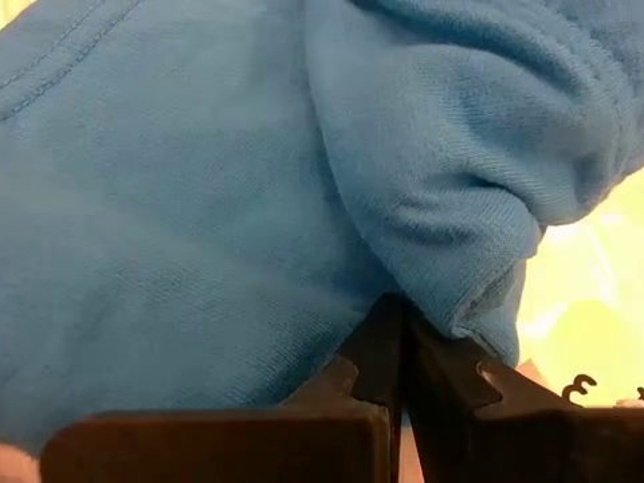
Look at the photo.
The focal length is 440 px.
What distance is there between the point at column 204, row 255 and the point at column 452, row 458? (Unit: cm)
Estimated: 7.5 cm.
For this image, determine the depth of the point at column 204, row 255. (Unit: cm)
The depth is 11.2 cm.
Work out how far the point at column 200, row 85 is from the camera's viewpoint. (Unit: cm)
13.2 cm, roughly.
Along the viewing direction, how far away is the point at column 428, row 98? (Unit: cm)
I'd say 8.9 cm.
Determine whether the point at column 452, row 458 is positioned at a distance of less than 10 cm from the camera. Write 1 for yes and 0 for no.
1
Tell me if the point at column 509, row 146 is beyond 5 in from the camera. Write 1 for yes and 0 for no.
0
